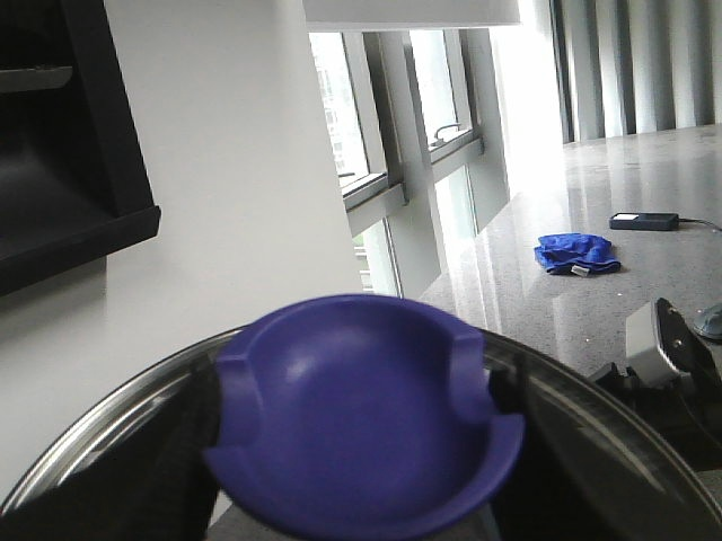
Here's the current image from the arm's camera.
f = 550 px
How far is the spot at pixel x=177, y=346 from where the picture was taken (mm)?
520 mm
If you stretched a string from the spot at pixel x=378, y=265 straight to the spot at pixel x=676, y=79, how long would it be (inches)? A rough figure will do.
52 in
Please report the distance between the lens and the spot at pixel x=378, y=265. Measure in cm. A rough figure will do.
179 cm
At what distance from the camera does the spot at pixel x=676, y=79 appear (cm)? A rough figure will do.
205 cm
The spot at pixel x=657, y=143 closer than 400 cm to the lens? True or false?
True
